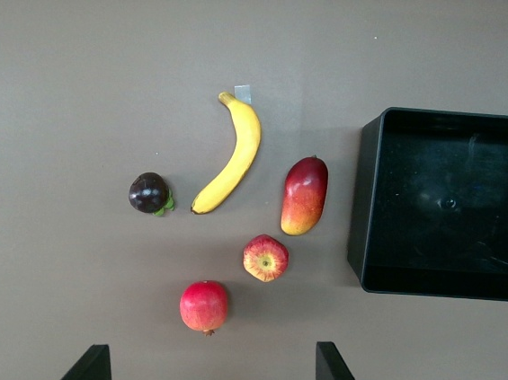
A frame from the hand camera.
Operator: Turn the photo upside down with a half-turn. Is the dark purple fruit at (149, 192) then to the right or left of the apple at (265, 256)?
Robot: right
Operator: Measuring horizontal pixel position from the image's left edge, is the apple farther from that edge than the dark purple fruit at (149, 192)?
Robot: yes
